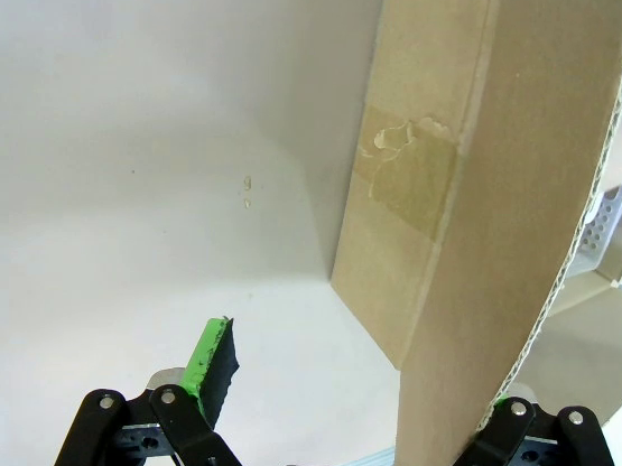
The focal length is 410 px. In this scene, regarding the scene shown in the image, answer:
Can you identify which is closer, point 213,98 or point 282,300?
point 213,98

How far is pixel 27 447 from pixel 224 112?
35.7 cm

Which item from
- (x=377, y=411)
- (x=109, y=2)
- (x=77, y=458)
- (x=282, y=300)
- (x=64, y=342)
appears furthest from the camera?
(x=377, y=411)

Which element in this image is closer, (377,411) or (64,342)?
(64,342)

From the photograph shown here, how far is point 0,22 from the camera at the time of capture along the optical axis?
0.148m

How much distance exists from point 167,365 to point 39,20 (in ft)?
0.862

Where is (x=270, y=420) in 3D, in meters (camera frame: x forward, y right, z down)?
(0.396, -0.043, 0.197)

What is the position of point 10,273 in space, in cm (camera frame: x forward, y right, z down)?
(21.4, -19.7, 2.7)

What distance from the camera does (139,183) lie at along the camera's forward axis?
229 mm

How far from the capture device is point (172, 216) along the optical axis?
0.815ft

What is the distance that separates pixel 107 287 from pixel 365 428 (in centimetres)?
38.9

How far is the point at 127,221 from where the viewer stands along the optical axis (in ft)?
0.777

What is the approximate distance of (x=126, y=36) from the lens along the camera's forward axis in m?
0.186

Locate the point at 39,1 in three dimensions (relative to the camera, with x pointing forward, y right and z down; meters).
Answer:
(0.154, -0.143, -0.121)

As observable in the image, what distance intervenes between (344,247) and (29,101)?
230 millimetres

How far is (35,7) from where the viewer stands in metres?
0.154

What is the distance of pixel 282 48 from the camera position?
22.6 centimetres

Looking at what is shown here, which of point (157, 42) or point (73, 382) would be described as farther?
point (73, 382)

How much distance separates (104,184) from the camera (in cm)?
22.0

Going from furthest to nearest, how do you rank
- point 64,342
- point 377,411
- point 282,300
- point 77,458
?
point 377,411 → point 282,300 → point 64,342 → point 77,458

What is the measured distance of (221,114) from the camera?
232 mm

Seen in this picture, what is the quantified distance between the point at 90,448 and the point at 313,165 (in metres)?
0.228

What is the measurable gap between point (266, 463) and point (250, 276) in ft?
0.942
